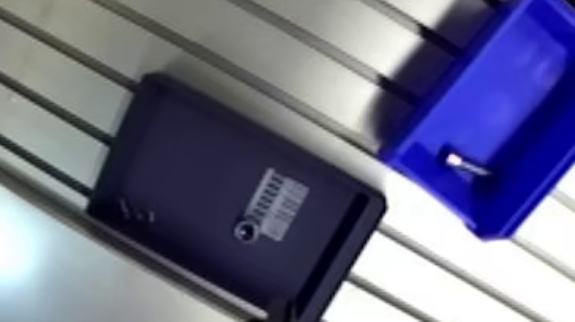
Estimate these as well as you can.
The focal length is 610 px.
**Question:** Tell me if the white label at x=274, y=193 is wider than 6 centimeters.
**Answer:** No

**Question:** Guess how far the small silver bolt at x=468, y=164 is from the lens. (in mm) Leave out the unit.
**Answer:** 462

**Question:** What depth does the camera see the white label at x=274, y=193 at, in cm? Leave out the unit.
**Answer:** 47.4

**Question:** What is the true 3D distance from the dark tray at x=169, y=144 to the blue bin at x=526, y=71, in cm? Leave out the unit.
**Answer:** 28.6

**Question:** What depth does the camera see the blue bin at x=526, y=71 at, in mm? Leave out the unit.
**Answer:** 443

